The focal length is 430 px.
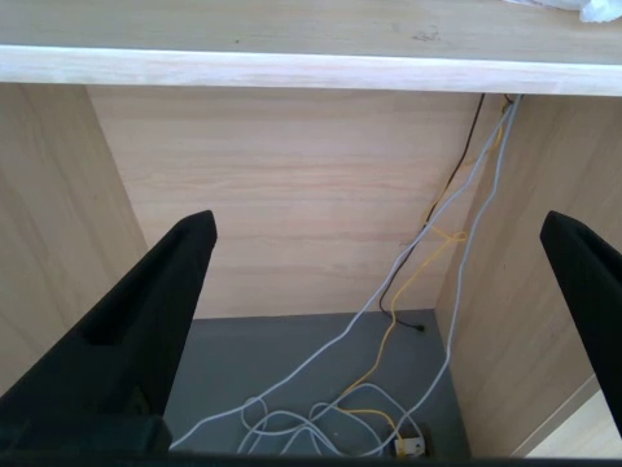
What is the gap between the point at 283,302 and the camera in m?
1.18

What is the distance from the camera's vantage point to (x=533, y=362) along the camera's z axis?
2.332ft

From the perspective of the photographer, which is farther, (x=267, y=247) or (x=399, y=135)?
(x=267, y=247)

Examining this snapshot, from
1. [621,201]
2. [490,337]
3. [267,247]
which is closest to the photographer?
[621,201]

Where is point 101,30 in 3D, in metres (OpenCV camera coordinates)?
(-0.113, -0.110, 0.244)

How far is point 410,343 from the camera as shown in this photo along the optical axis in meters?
1.14

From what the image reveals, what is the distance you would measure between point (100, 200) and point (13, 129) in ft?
0.75

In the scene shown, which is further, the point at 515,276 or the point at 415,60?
the point at 515,276

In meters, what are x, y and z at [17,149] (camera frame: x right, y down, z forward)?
(-0.375, -0.107, 0.585)

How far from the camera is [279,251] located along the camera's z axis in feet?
3.40

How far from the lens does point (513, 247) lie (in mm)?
768

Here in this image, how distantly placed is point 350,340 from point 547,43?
999mm

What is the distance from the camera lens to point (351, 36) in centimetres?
23.8

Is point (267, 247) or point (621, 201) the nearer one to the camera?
point (621, 201)

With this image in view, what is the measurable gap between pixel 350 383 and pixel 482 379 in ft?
1.10

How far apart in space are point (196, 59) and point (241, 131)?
1.923ft

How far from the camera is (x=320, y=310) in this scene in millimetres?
1206

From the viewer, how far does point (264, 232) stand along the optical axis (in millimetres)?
993

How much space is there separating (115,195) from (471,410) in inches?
35.47

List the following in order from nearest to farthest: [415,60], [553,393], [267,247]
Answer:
1. [415,60]
2. [553,393]
3. [267,247]

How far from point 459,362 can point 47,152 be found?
94.6 centimetres

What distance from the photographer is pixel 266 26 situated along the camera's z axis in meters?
0.25

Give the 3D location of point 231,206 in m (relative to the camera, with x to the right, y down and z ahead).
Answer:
(-0.169, -0.054, 0.938)
